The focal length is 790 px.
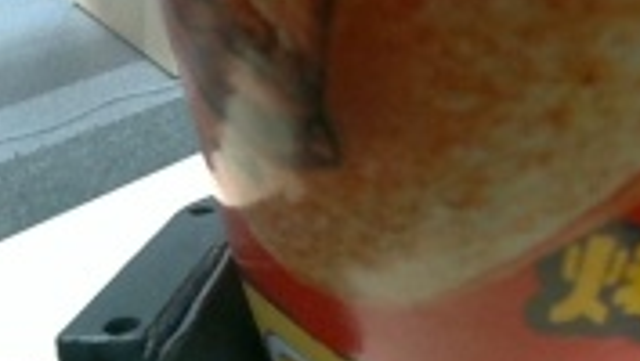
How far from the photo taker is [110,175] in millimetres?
1666

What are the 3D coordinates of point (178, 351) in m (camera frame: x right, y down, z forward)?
(-0.012, 0.016, 0.075)

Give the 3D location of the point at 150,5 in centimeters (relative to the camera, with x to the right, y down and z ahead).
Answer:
(-37.3, -40.0, 189.3)

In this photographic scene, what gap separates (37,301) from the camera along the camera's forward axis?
46.4 cm

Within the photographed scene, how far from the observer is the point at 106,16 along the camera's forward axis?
6.947 ft

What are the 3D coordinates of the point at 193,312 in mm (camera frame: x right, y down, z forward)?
(-12, 13, 78)

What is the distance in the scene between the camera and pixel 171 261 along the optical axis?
0.085 metres

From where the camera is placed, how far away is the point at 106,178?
1659 millimetres

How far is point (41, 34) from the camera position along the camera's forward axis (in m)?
2.131

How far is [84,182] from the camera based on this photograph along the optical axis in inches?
65.07

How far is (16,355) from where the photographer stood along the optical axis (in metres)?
0.435

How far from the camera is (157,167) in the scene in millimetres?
1687
